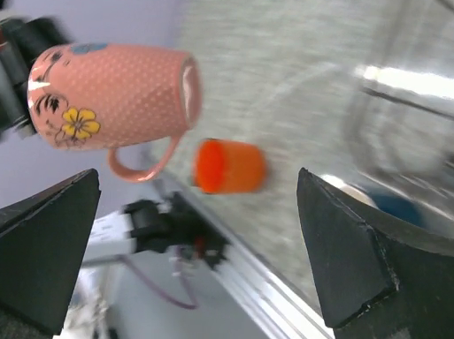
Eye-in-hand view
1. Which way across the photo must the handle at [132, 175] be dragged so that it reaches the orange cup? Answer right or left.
right
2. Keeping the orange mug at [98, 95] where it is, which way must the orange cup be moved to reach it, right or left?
left
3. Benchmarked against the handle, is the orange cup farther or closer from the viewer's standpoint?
farther
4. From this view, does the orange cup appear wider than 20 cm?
no
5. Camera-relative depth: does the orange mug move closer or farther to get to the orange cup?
farther
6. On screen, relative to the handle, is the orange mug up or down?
up
